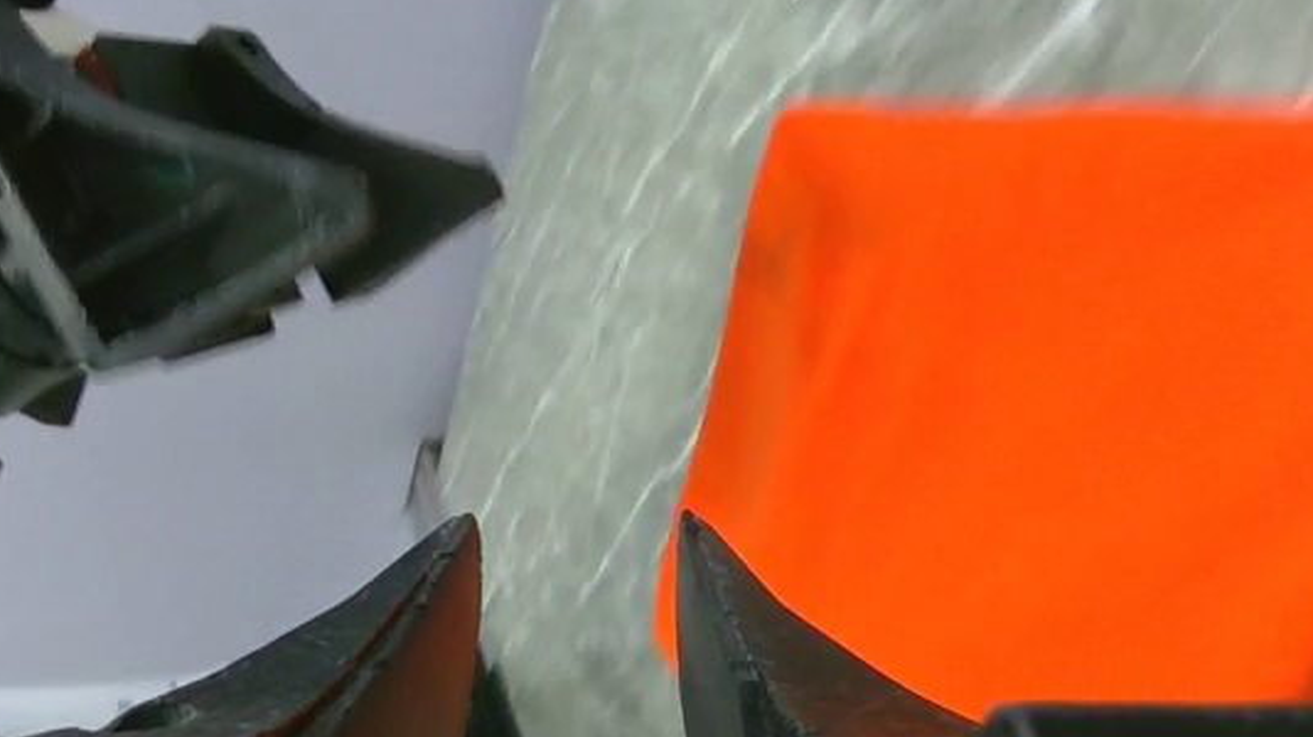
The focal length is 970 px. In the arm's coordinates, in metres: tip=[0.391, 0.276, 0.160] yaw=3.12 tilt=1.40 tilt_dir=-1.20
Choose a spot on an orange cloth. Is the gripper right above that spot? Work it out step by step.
Orange cloth: at (1041, 431)
Going straight down, the gripper lands at: (1141, 578)
Error right in the image ≈ -0.021 m
Error up in the image ≈ 0.037 m
Image right, in the arm's axes = (cos(yaw), sin(yaw)) = (cos(3.12), sin(3.12)) = (-1.000, 0.022)
Image up, in the arm's axes = (-sin(yaw), cos(yaw)) = (-0.022, -1.000)
Move = error right × image right + error up × image up = -0.021 × (-1.000, 0.022) + 0.037 × (-0.022, -1.000) = (0.020, -0.037) m
Goal = tip + move = (0.391, 0.276) + (0.020, -0.037) = (0.411, 0.239) m
Distance to move = √(0.020² + (-0.037)²) = 0.042 m
Lined up (within 0.02 m)? 0.042 ≥ 0.02, so no
